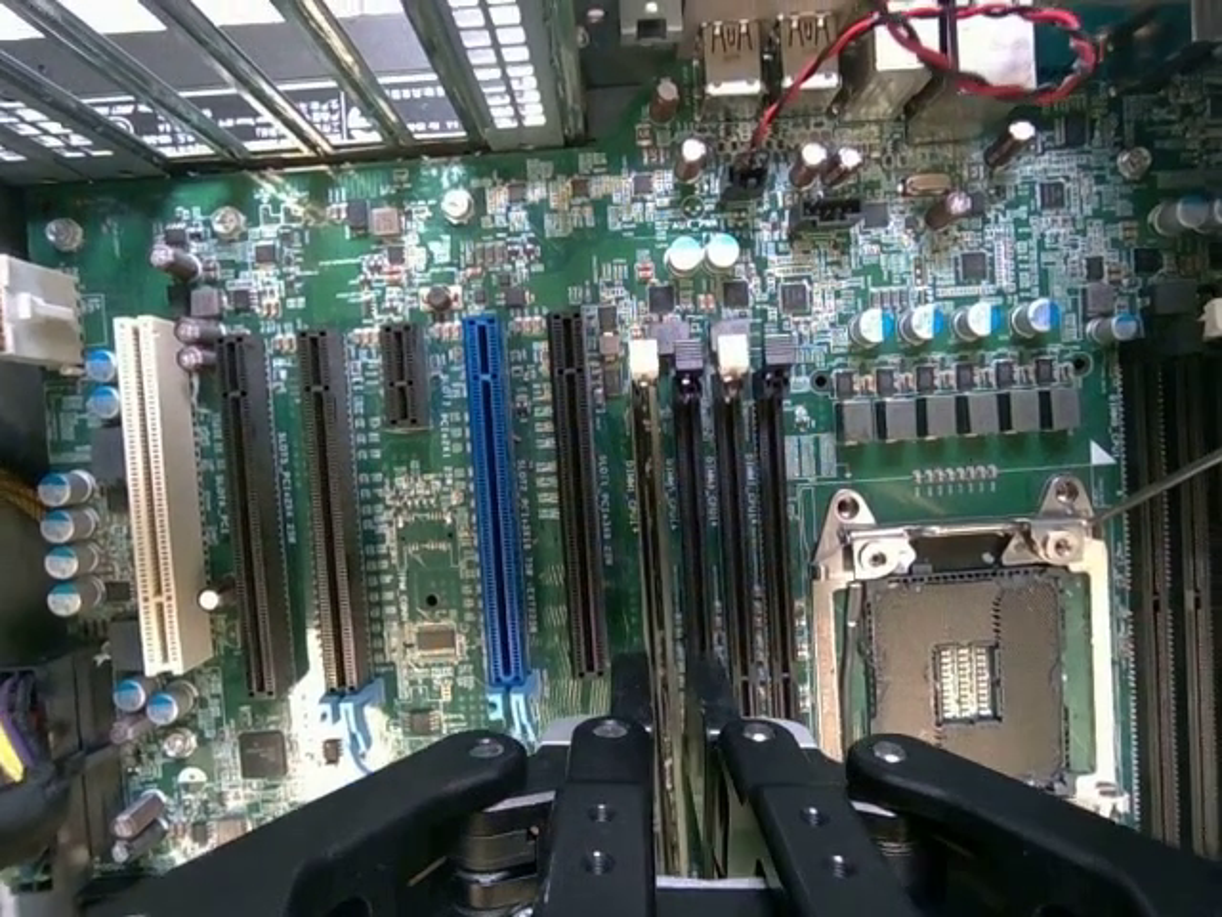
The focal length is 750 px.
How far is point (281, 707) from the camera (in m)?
0.196
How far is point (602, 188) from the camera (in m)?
0.190
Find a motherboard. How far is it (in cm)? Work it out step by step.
Position in the image: (434, 434)
Endpoints: (62, 486), (1122, 433)
Apparent size = sqrt((1122 - 62)**2 + (486 - 433)**2) = 1061 px
Physical size ~ 26.9 cm
Depth = focal length * physical size / apparent size = 750 * 26.9 / 1061 = 19.0 cm
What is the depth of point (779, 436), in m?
0.189
